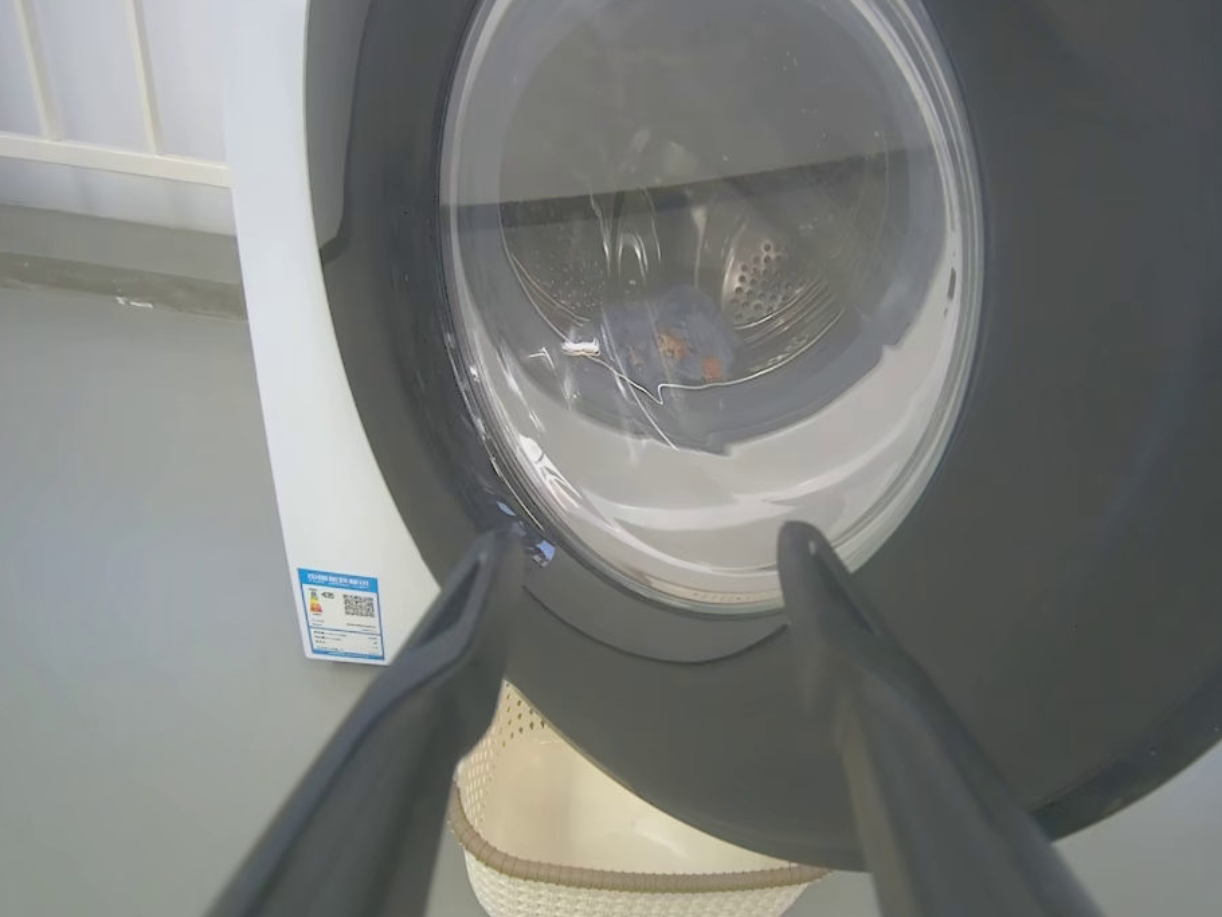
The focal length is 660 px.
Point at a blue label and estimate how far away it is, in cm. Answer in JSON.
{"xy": [344, 615], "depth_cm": 55.5}
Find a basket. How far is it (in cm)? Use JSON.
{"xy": [563, 845], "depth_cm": 50.7}
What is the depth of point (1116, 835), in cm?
57.9
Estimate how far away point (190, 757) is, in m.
0.507
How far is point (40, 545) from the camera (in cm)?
65.6
